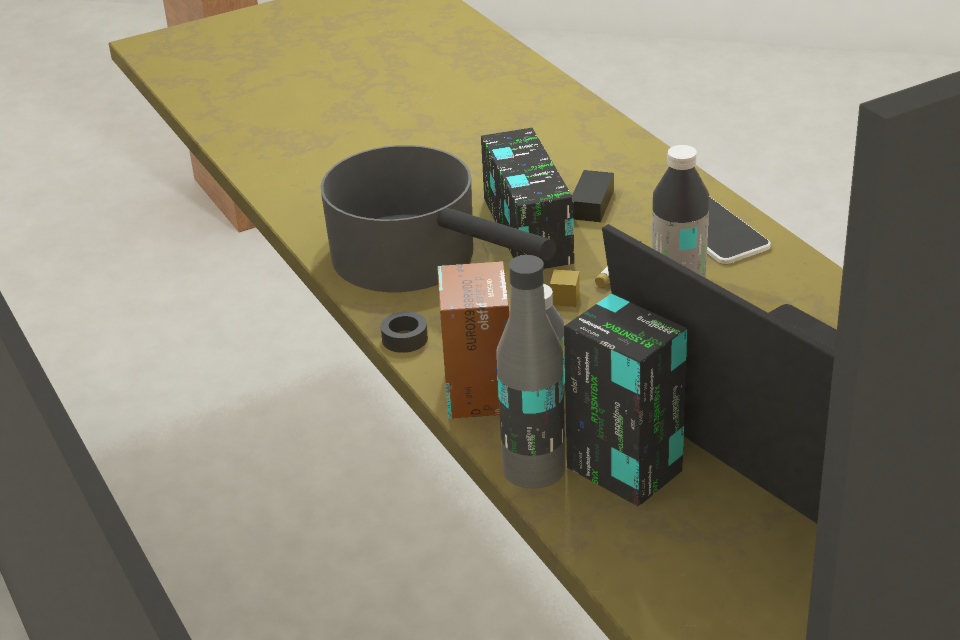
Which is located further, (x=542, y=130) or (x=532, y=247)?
(x=542, y=130)

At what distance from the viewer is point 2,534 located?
2340 mm

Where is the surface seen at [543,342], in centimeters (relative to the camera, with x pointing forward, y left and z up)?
(138.5, -5.6, -2.0)

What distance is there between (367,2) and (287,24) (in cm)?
13.5

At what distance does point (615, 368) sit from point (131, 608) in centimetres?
45.7

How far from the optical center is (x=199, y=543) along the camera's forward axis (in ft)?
9.03

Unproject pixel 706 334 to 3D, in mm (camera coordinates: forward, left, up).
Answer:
(1383, -200, -13)

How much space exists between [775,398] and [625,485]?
17.1 cm

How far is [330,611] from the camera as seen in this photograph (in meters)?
2.60

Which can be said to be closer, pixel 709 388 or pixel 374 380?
pixel 709 388

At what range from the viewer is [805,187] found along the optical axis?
365.1 cm

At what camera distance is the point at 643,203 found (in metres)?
1.88

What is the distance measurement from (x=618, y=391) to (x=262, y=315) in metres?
2.03

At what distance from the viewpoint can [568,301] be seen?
67.19 inches

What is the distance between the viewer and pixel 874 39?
420.4 cm

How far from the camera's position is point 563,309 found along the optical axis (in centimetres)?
170.6

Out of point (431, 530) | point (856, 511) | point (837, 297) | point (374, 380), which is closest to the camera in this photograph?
point (856, 511)

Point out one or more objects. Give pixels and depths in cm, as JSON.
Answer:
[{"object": "pot", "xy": [412, 239], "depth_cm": 171.0}]
